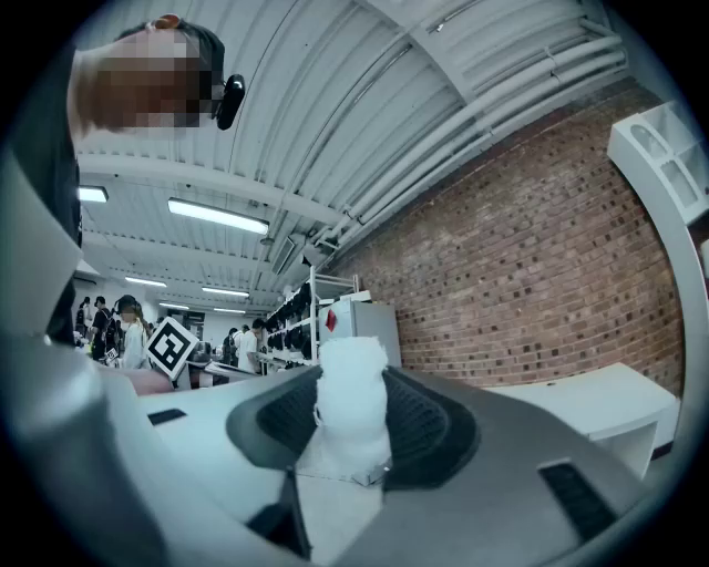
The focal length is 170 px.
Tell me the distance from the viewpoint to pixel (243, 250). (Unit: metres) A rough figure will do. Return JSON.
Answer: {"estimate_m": 2.8}
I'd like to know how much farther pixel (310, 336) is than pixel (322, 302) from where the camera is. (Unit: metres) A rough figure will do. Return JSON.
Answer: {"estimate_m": 0.2}
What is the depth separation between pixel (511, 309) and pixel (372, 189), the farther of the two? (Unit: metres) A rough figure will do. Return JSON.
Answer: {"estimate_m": 0.6}
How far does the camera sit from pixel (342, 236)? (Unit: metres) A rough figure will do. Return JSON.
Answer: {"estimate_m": 2.1}
